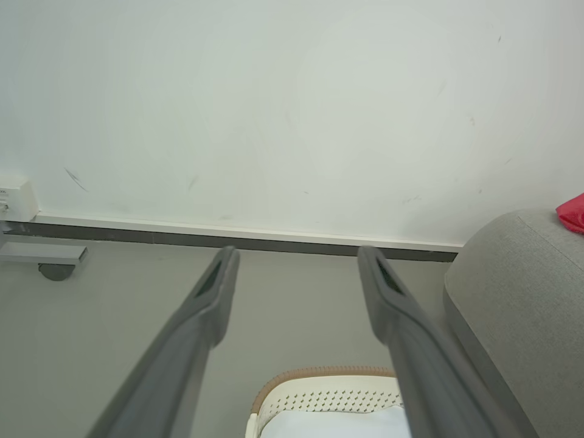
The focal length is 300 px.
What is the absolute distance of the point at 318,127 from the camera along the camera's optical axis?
2.224ft

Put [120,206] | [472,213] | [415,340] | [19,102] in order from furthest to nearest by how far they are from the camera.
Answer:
[472,213], [120,206], [19,102], [415,340]

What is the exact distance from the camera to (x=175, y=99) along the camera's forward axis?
61.2 cm

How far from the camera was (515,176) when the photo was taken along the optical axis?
31.69 inches

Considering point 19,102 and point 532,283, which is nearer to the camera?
point 532,283

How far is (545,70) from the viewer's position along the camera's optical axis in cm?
65.4

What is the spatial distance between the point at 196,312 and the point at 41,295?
0.742 metres

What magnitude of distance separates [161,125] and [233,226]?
0.982 feet

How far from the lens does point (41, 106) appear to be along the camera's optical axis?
587 millimetres

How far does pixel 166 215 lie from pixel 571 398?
85.1cm

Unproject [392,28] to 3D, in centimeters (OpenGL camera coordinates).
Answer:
(19.4, 37.1, -58.5)

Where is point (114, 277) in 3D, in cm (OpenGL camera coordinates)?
(-41.3, -13.7, -67.9)

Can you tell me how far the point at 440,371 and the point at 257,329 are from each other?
24.29 inches

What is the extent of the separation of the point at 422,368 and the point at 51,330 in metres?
0.713

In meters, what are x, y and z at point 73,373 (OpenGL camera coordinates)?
(-0.380, -0.269, -0.491)

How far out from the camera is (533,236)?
0.518m

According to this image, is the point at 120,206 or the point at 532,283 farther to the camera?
the point at 120,206

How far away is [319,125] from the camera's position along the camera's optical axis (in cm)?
67.5

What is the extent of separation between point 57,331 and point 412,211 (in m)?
0.874

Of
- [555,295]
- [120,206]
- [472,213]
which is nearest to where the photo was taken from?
[555,295]

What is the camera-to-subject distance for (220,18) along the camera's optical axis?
547 mm

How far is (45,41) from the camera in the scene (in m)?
0.530

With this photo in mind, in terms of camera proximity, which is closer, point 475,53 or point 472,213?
point 475,53
